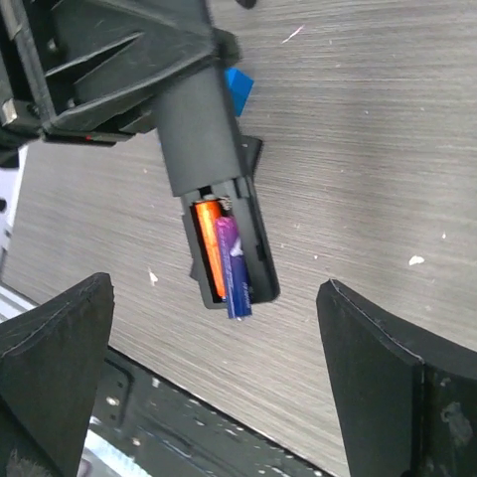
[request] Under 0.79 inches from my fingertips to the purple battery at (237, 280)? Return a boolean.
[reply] False
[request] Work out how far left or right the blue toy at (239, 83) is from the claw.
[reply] 1.9 centimetres to the right
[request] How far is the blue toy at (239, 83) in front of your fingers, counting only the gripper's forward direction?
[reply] 30.3 centimetres
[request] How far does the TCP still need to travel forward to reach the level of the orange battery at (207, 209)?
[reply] 4.9 centimetres
